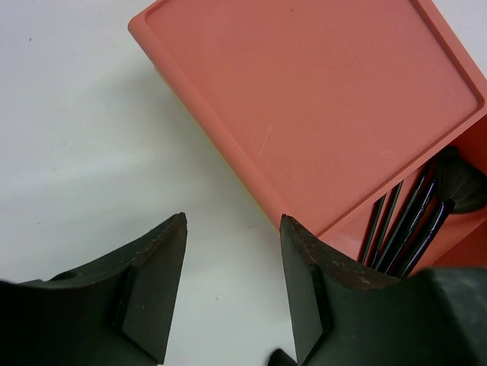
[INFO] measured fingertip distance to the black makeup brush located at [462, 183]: 246 mm.
